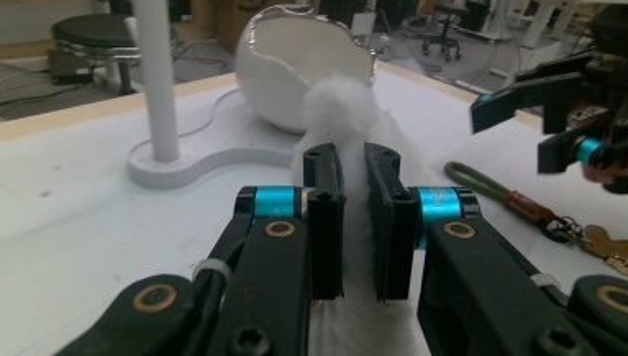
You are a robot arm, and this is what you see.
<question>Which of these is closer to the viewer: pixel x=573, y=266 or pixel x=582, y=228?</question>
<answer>Pixel x=573, y=266</answer>
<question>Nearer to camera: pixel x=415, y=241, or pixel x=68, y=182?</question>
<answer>Pixel x=415, y=241</answer>
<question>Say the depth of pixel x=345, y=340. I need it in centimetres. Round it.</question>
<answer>About 10 cm</answer>
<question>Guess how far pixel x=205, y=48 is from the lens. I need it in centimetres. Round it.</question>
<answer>About 259 cm</answer>
